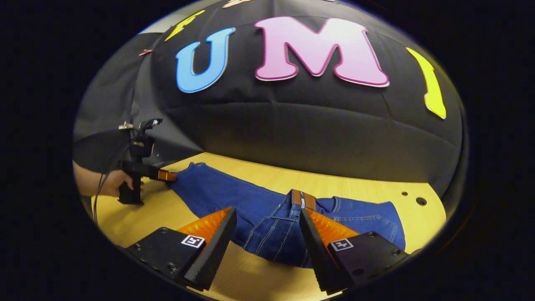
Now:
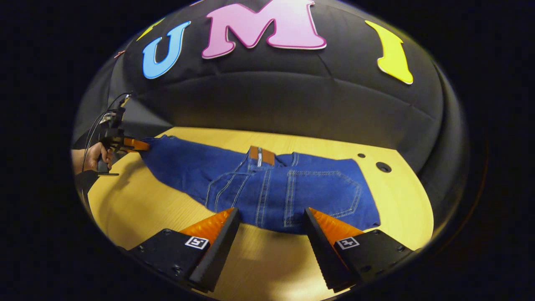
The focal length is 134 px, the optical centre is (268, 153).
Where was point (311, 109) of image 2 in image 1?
[367, 151]
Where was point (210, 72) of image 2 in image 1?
[264, 99]
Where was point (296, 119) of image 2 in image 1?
[350, 161]
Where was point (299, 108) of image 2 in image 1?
[356, 150]
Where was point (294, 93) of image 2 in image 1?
[355, 134]
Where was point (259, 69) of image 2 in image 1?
[322, 103]
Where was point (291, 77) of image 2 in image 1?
[354, 116]
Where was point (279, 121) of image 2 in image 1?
[333, 162]
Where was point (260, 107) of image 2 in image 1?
[316, 145]
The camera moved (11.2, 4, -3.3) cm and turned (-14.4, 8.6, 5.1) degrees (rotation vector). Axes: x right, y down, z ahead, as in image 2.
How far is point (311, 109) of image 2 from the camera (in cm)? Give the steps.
Same point in image 1: (367, 151)
Lens distortion: too large to triangulate
Depth by eye ≈ 39.1 cm
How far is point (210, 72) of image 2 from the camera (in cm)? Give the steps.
Same point in image 1: (264, 99)
Lens distortion: too large to triangulate
Depth by eye ≈ 35.3 cm
